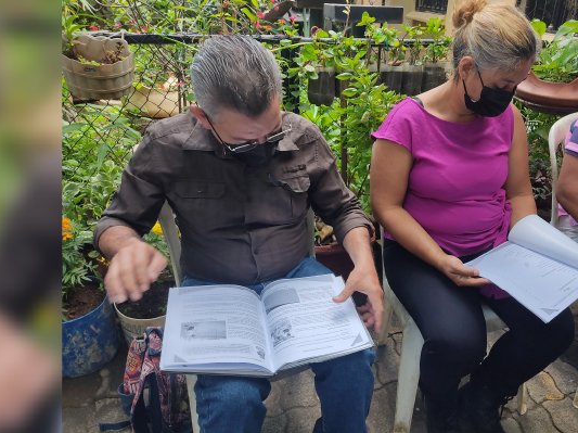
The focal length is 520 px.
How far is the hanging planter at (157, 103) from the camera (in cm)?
361.3
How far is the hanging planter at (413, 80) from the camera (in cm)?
313.3
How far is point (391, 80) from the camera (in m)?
3.049
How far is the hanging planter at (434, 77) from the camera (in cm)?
315.6
